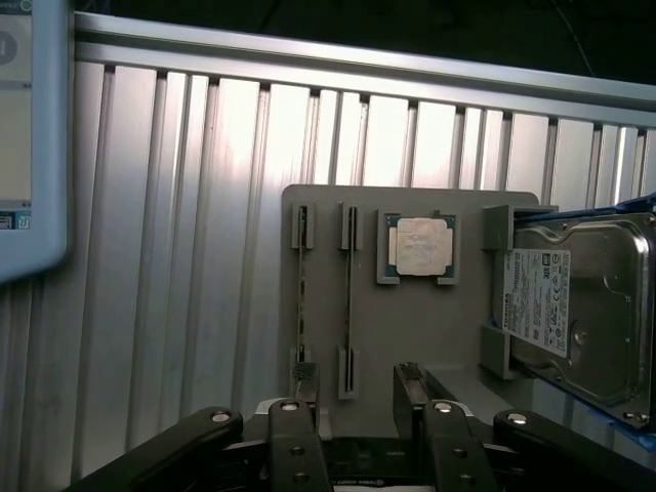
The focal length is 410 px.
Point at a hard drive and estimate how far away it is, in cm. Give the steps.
Location: (575, 284)
Edges: (575, 217), (575, 395)
Apparent size = 395 - 217 = 178 px
Real size ≈ 10.0 cm
Distance from the camera = focal length * real size / apparent size = 410 * 10.0 / 178 = 23.0 cm
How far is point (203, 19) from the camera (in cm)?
106.0
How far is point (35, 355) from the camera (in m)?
0.313
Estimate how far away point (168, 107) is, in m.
0.318
